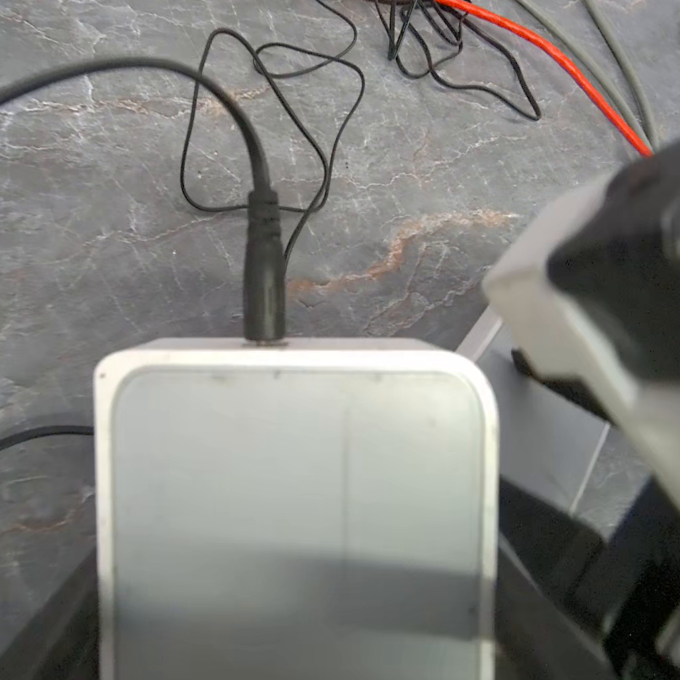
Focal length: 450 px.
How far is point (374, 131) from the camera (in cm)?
25.7
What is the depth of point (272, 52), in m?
0.25
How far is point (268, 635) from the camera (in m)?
0.08
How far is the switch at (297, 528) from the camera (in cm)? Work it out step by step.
Actual span ≈ 6.8 cm
Edges: (96, 528), (497, 528)
Span in the image = 497 - 96 = 401 px
Distance = focal length × actual span / span in the image = 450 × 6.8 / 401 = 7.6 cm
